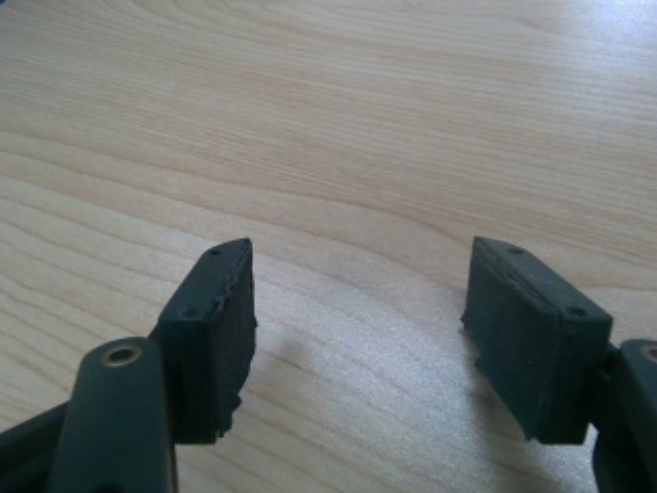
Between point x=23, y=356 and point x=350, y=399, the one closer to the camera is point x=350, y=399.
The depth of point x=304, y=231 is 13.3 cm.
The depth of point x=25, y=327 is 13.2 cm.
The scene depth at point x=405, y=366 is 10.6 cm.
Taking depth into account, point x=304, y=231 and point x=23, y=356 are 8.9 cm apart.
Of point x=173, y=224 and point x=504, y=212, the one nearer the lens is point x=504, y=212.
